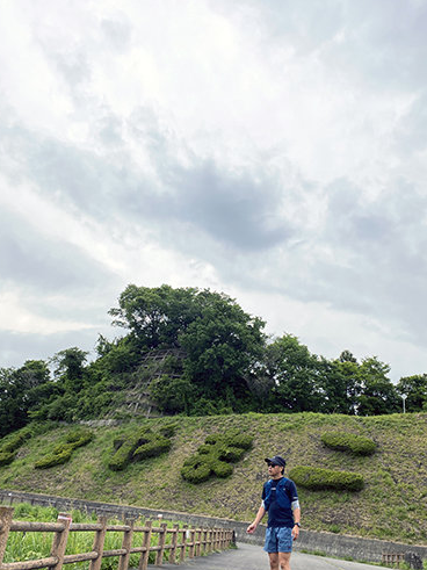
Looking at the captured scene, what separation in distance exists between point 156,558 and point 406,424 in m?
27.1

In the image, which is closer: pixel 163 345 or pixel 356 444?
pixel 356 444

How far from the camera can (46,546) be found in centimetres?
729

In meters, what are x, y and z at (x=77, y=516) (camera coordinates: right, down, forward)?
(-4.21, 7.16, 14.62)

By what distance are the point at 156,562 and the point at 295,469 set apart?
64.7 feet

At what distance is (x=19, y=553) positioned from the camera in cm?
672

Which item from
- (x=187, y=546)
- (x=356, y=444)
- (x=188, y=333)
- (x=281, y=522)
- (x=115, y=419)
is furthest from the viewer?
(x=188, y=333)

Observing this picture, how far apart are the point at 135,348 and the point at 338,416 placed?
29.4 meters

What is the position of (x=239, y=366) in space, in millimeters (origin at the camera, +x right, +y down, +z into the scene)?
(2677, 8487, 49887)

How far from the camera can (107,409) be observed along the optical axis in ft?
154

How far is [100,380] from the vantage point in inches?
2149

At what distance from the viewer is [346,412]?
53318 millimetres

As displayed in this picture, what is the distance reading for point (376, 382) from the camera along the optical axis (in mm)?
56561

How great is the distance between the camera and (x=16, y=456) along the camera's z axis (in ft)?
135

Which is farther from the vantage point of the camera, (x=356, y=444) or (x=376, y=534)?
(x=356, y=444)

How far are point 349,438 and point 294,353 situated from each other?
20.9m

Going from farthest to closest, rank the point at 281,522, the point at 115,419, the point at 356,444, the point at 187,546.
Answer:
1. the point at 115,419
2. the point at 356,444
3. the point at 187,546
4. the point at 281,522

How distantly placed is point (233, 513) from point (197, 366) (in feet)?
78.2

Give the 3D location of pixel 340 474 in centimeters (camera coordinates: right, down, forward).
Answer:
(687, 1029, 2616)

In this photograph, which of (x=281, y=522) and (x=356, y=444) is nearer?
(x=281, y=522)

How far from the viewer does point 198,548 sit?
516 inches

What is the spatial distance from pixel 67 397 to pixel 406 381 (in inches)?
1580

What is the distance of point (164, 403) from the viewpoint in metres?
46.5
